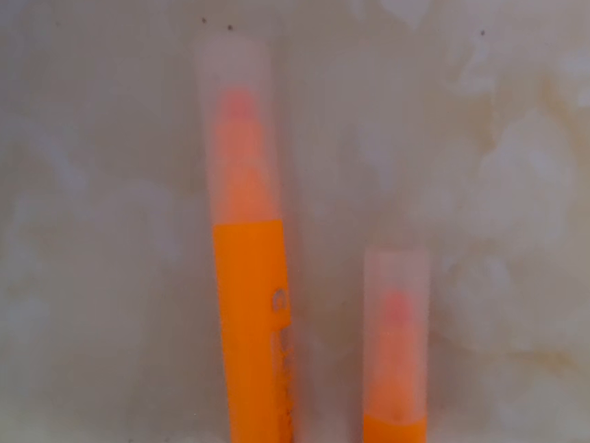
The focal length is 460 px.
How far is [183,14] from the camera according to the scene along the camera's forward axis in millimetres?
116

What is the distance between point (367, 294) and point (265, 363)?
0.091 feet

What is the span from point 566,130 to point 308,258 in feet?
0.228

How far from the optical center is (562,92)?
101 millimetres

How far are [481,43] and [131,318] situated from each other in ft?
0.338

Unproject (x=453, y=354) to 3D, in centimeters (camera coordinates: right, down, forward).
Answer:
(3.9, 3.1, 10.8)

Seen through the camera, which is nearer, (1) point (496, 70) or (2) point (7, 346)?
(1) point (496, 70)

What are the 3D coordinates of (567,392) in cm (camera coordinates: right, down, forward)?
(6.9, 4.1, 10.3)

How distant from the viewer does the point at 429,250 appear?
0.354ft

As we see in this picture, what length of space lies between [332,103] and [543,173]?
2.10 inches

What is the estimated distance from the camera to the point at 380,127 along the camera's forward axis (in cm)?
10.9

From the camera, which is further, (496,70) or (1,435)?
(1,435)

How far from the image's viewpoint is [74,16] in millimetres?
120

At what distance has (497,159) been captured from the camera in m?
0.104

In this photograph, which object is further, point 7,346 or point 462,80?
point 7,346

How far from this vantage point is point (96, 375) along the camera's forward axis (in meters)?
0.123

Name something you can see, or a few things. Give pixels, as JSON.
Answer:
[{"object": "clear pen cap", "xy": [236, 122]}]

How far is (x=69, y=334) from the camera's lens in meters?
0.124
